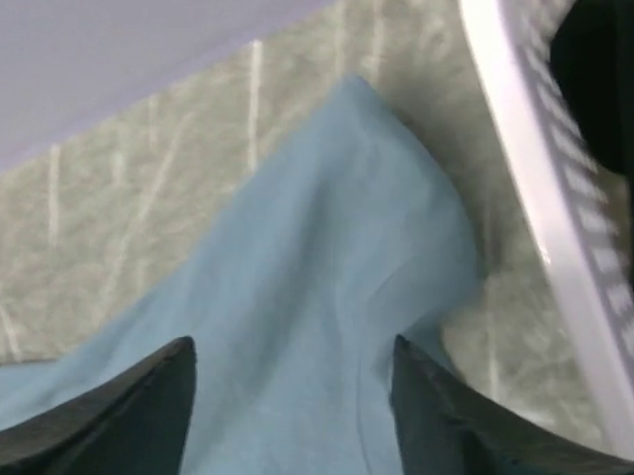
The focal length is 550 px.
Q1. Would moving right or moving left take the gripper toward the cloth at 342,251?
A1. Right

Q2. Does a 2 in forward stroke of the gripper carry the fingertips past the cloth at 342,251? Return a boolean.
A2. False

